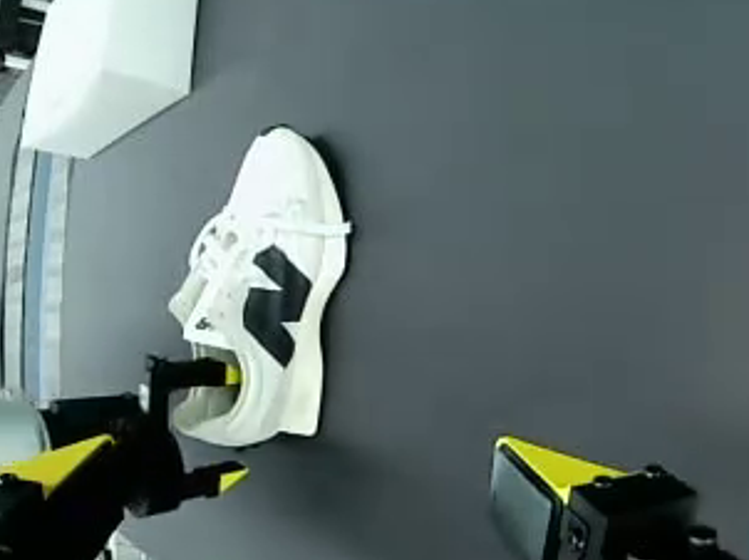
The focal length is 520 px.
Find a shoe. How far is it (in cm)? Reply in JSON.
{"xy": [266, 261], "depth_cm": 43.6}
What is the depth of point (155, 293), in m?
0.696
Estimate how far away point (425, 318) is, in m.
0.398
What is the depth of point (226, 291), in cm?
41.2
